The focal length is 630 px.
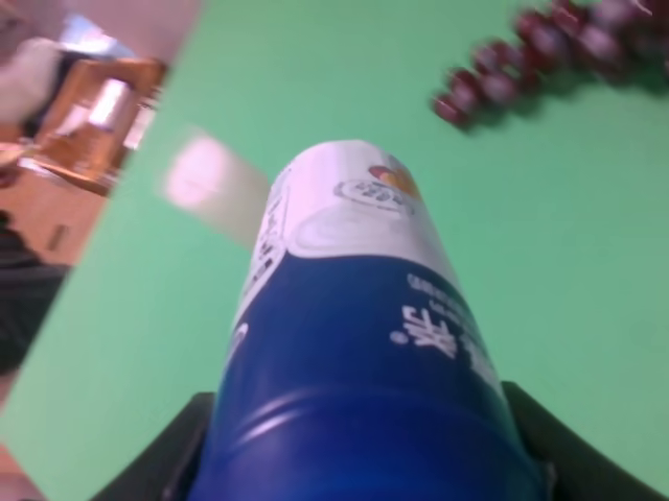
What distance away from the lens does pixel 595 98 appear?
16.12 inches

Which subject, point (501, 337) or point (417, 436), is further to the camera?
point (501, 337)

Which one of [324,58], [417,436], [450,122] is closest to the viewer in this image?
[417,436]

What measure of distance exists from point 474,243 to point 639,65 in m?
0.146

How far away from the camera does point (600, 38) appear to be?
1.191 feet

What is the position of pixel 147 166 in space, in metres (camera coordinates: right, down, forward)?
(-0.222, -0.100, 0.752)

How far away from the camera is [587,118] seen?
40.7 cm

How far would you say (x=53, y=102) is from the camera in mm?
1468

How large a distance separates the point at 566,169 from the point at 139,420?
40.5 centimetres

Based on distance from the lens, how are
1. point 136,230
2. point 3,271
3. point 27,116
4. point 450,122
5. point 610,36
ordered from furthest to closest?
point 27,116 > point 3,271 > point 136,230 > point 450,122 > point 610,36

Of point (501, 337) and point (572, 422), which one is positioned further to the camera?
point (501, 337)

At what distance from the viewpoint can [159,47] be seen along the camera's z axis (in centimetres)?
108.4

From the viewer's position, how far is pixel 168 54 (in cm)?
110.0

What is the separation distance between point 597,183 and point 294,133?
29.5 centimetres

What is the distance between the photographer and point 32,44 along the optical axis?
147.9 cm

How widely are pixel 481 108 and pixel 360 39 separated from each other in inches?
7.27

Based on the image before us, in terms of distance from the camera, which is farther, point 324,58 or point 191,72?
point 191,72

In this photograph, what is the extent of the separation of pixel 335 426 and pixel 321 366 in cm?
1.0

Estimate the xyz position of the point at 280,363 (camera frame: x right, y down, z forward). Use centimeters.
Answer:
(-0.8, 1.6, 9.0)

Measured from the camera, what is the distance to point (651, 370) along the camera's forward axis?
0.326 m

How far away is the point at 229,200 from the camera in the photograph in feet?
2.027

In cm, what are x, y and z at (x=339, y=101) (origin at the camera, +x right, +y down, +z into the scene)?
(0.2, -13.4, 57.1)

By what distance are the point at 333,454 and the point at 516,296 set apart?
33.1cm
